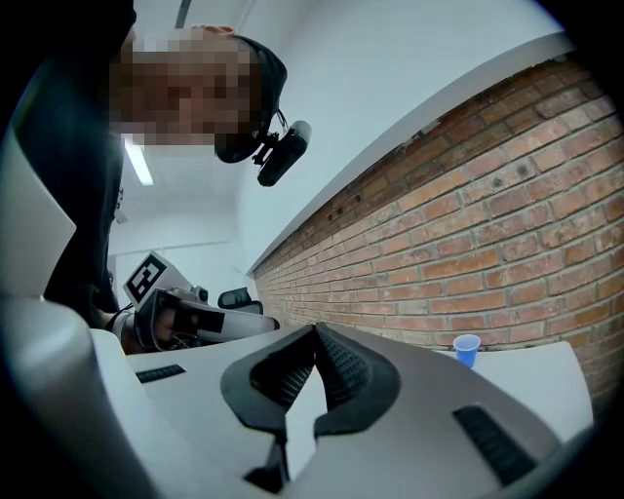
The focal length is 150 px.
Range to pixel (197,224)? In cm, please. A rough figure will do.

250 centimeters

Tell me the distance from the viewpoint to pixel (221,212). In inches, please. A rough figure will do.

111 inches

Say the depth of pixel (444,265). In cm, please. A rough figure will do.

37 centimeters

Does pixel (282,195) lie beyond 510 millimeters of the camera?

yes

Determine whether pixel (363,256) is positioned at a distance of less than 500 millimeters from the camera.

no

